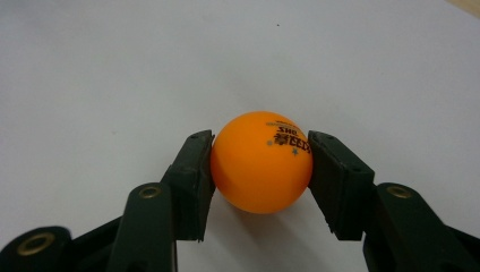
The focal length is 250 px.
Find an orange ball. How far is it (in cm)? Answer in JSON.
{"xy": [260, 156], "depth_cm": 7.6}
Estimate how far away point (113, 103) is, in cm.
13.7
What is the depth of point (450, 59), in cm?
16.3
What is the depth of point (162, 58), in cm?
15.1
